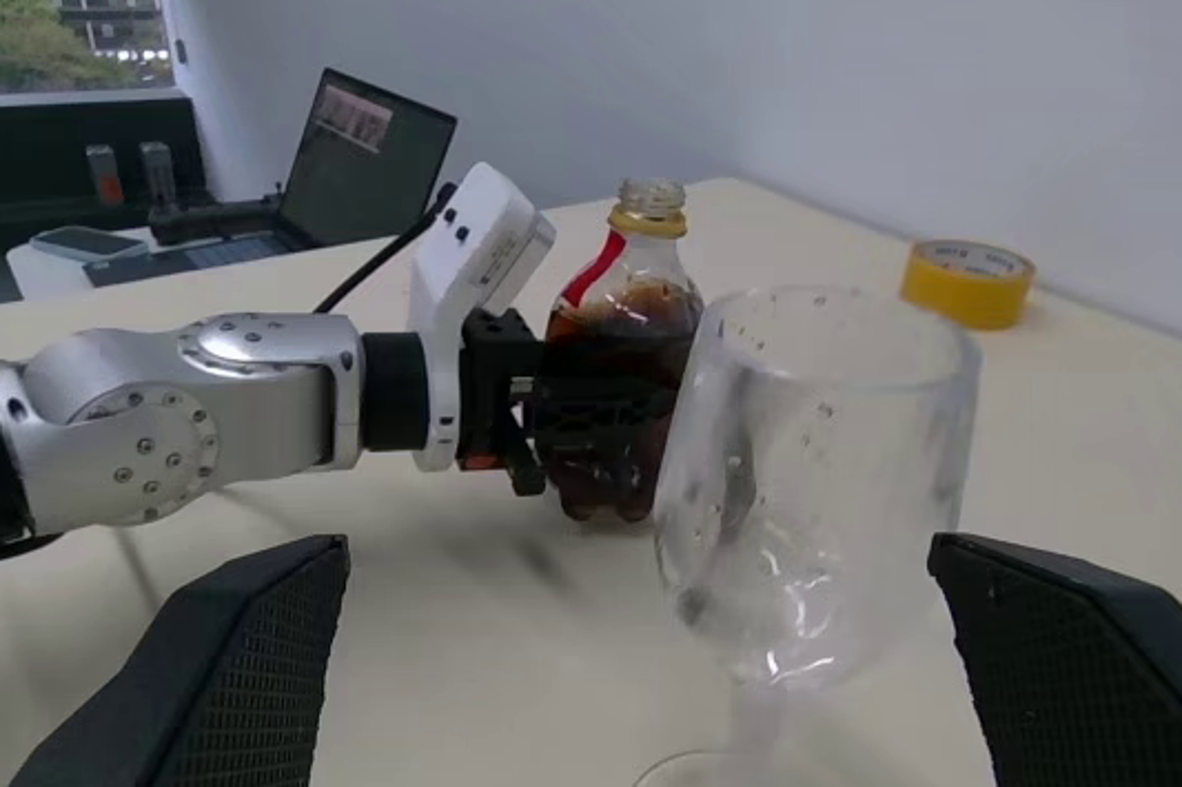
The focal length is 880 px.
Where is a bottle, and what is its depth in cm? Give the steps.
Pixel: (622, 324)
Edge pixels: (574, 517), (660, 180)
Apparent span = sqrt((660 - 574)^2 + (517 - 180)^2) = 348 px
Physical span ≈ 15.2 cm
Distance = focal length * physical span / apparent span = 880 * 15.2 / 348 = 38.4 cm
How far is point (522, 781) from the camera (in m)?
0.30
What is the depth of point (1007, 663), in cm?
8.8
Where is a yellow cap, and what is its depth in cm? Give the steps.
Pixel: (976, 284)
Edge pixels: (907, 265), (1024, 299)
Apparent span = sqrt((1024 - 907)^2 + (299 - 265)^2) = 122 px
Physical span ≈ 8.5 cm
Distance = focal length * physical span / apparent span = 880 * 8.5 / 122 = 61.3 cm
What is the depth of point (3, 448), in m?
0.27
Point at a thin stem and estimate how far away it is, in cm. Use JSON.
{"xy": [741, 765], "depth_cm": 26.5}
